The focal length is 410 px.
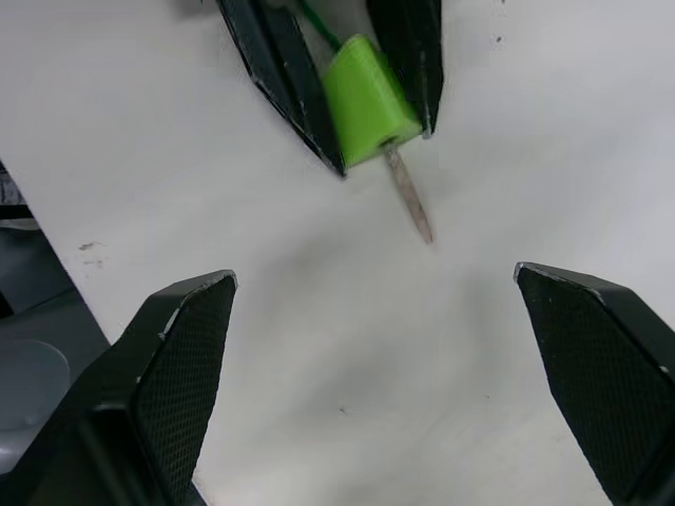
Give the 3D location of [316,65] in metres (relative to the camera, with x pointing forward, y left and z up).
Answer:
(0.144, 0.007, 0.064)

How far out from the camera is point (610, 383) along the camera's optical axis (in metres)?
0.068

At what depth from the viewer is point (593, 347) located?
73 millimetres

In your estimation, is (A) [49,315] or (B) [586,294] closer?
(B) [586,294]

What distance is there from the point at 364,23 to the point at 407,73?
0.108 feet

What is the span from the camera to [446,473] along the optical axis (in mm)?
138

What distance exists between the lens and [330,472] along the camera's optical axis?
0.136m

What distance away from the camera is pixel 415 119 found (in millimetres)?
131

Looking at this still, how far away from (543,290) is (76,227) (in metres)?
0.141

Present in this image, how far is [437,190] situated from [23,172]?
0.459ft

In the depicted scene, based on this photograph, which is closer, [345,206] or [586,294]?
[586,294]

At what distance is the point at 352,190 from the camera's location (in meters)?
0.143

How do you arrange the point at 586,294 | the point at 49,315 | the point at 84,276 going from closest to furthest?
the point at 586,294
the point at 84,276
the point at 49,315

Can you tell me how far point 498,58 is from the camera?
0.149 m

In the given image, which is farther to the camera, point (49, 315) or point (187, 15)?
point (49, 315)

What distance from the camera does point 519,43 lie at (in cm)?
15.1

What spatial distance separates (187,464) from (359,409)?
0.077 m

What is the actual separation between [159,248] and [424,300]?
91 millimetres

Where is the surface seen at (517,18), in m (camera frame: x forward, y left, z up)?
(0.151, -0.066, 0.085)

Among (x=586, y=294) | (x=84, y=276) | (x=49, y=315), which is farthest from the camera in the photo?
(x=49, y=315)

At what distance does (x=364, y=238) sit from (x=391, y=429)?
6.5 cm

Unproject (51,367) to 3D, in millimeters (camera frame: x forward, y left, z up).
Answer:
(252, 178, -73)

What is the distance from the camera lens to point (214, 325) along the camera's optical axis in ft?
0.288
